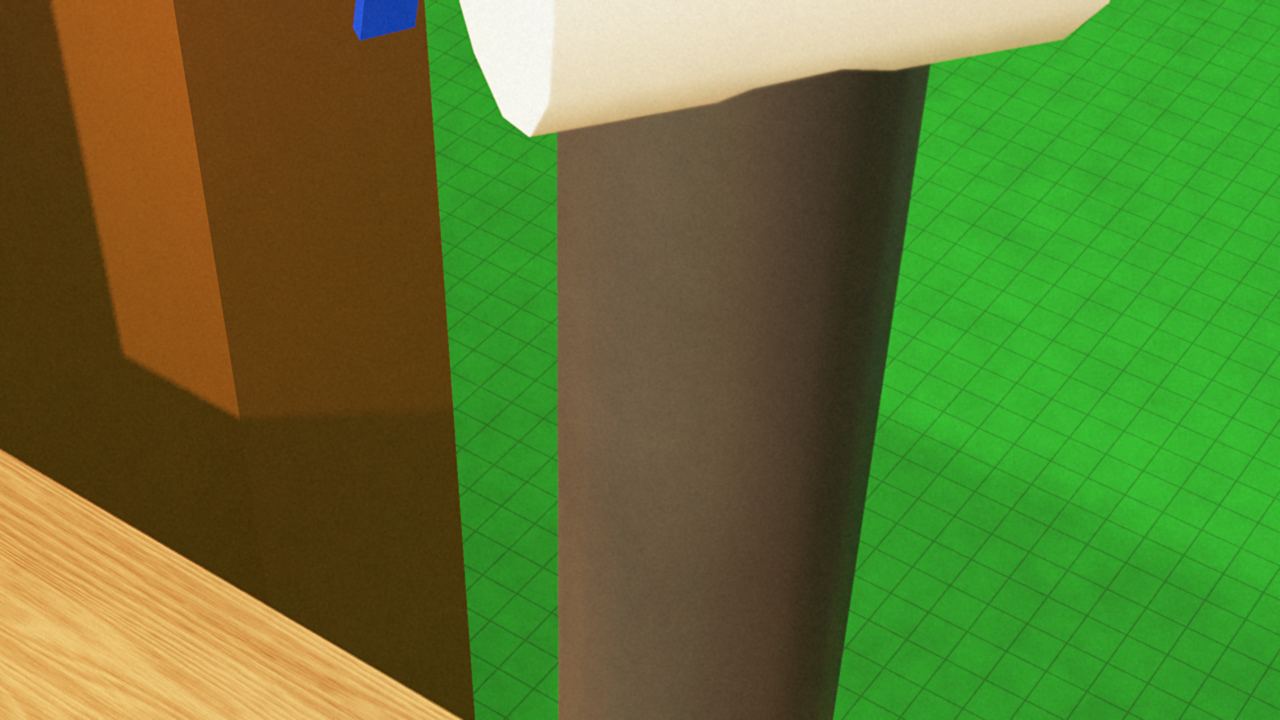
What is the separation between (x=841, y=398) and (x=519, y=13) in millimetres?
125

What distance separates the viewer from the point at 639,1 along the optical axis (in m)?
0.349

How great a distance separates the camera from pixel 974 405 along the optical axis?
223.5 centimetres

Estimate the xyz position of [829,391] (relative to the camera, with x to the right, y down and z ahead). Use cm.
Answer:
(3.8, 0.6, 45.3)

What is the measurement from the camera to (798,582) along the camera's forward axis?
49.5 centimetres

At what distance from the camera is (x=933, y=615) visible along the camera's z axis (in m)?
2.029

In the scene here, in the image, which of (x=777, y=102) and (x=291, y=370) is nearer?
(x=777, y=102)

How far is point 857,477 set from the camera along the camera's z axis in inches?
19.27

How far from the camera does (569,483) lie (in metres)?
0.495

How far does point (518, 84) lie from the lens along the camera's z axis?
38.3cm

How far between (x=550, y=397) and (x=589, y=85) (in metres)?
1.882

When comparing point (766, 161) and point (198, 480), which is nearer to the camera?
point (766, 161)

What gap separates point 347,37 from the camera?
1.316 m

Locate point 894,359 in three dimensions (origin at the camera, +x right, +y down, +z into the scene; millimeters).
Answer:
(261, -1, 2285)

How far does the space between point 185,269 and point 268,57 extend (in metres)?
0.144

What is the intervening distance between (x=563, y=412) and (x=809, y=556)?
0.207 ft

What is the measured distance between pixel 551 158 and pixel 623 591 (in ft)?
6.747

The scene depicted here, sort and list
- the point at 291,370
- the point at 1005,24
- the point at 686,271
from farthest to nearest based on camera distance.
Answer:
the point at 291,370, the point at 686,271, the point at 1005,24

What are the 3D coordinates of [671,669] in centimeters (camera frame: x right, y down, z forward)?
(0.7, 7.1, 51.1)

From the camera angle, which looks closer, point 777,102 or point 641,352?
point 777,102

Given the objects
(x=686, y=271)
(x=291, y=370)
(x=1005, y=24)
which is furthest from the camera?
(x=291, y=370)

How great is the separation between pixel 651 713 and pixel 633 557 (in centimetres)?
5.5

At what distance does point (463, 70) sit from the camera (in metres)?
2.660
